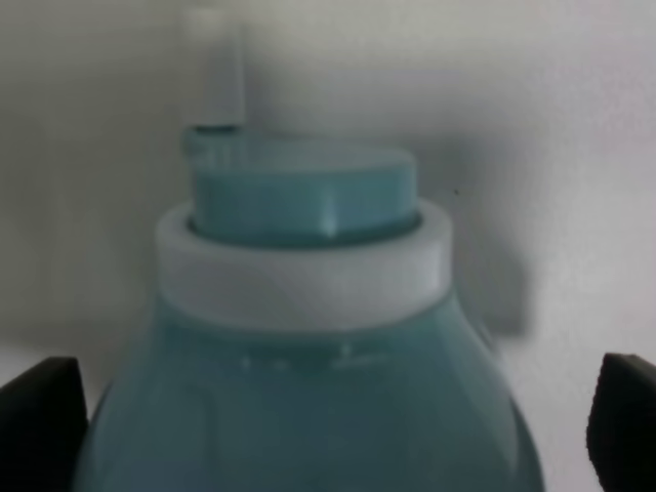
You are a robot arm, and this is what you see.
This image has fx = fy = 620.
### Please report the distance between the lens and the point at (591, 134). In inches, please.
4.9 inches

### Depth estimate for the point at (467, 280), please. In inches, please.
5.2 inches

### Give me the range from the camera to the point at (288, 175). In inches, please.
4.9 inches

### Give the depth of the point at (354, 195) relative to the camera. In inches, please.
5.0 inches

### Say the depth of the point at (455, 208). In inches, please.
5.1 inches

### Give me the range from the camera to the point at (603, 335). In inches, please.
5.4 inches

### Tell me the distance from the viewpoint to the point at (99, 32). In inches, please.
4.6 inches

